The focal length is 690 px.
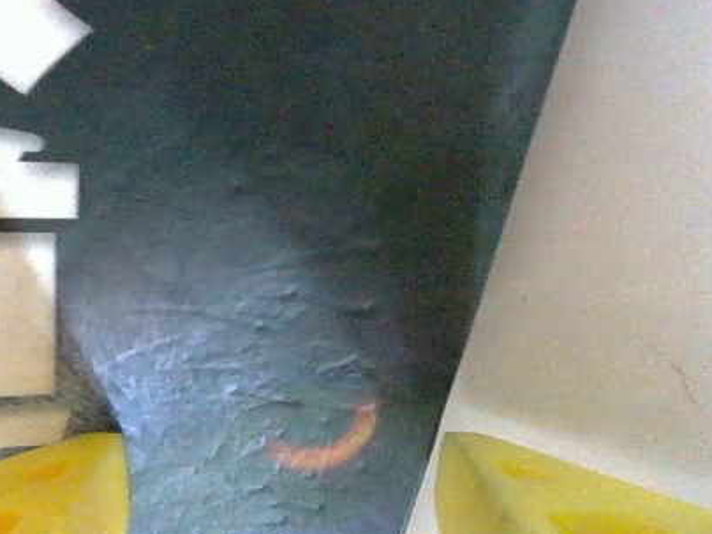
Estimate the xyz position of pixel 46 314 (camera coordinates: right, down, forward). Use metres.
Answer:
(-0.037, 0.006, 0.079)

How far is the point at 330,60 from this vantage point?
0.070m

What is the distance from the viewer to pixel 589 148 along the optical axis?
0.284 feet

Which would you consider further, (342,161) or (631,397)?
(631,397)

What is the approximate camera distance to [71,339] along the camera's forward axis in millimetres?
82

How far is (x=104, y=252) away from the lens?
0.249 ft

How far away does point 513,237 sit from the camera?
9.4 cm

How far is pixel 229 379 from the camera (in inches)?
3.60

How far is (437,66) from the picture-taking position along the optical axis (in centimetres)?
7.4

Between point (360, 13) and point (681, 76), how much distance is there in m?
0.038

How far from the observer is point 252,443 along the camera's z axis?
3.87 inches

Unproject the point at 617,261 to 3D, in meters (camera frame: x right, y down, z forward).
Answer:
(0.033, -0.001, 0.092)

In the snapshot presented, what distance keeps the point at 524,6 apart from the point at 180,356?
5.8 cm

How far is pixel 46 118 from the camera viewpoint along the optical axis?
0.068 meters

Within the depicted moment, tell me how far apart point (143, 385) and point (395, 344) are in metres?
0.034

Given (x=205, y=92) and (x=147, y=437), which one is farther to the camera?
(x=147, y=437)

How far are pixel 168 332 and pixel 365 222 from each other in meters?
0.028

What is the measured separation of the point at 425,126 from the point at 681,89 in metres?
0.030

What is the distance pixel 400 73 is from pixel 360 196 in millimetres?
15

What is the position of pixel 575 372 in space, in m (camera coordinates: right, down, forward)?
(0.030, 0.014, 0.100)
